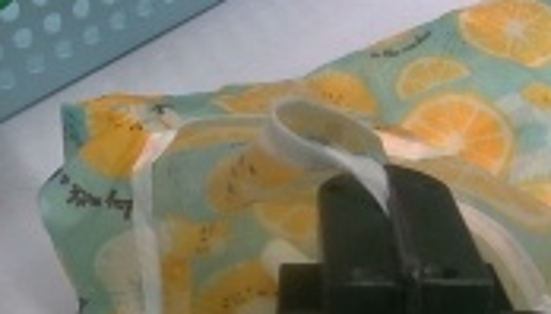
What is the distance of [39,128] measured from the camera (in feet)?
1.092

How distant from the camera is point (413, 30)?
0.329 meters

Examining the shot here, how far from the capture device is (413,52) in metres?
0.319

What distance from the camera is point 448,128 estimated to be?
29.4 centimetres

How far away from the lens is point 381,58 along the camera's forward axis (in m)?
0.318

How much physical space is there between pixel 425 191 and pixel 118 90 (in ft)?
0.857

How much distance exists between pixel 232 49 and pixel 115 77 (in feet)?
0.197

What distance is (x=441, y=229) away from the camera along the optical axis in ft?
0.294

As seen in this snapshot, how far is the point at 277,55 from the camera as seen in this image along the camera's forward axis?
349mm

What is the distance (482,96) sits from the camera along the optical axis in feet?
0.985

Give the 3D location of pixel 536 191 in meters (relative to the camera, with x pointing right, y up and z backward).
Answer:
(0.105, -0.014, -0.269)

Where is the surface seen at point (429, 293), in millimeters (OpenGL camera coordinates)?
(18, -16, -77)

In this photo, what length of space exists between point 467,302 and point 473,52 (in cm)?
25.7

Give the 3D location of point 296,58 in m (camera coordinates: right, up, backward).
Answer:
(0.011, 0.049, -0.345)

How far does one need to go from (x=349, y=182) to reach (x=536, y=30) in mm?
243

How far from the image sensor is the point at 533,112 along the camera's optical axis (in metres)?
0.290

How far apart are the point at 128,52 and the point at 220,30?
0.048 metres

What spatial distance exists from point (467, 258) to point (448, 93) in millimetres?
230
